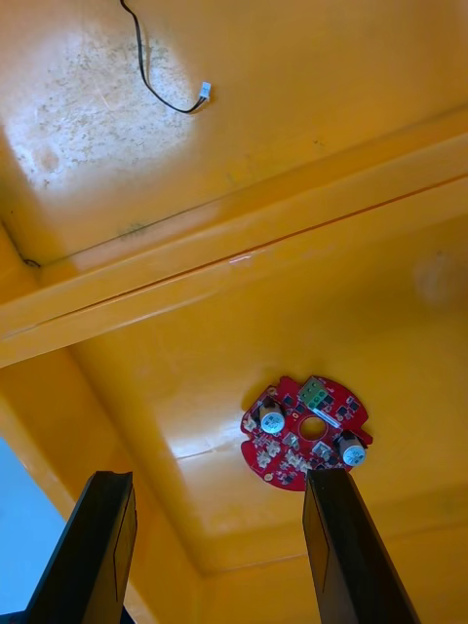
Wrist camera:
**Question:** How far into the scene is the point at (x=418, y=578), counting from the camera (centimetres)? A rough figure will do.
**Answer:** Its depth is about 30cm.

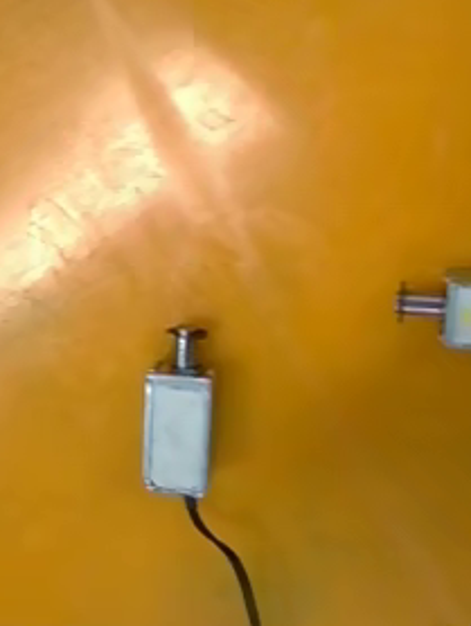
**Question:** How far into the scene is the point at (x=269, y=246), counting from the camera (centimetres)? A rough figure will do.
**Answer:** Its depth is about 15cm.

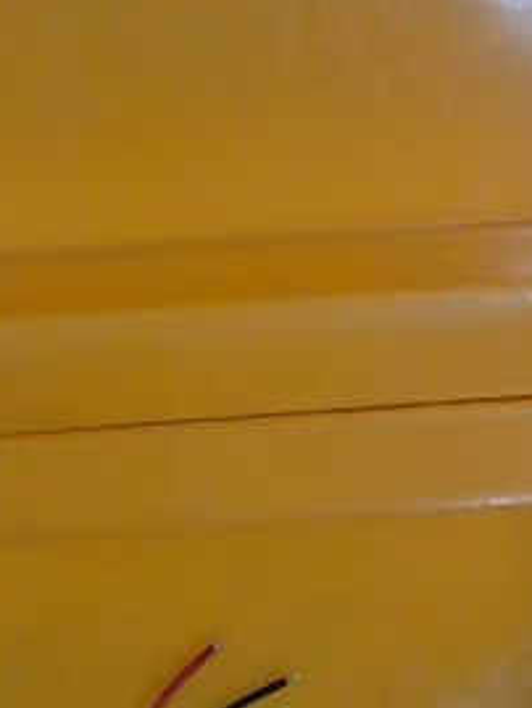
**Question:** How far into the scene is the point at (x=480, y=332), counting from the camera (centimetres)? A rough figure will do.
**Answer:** Its depth is about 14cm.

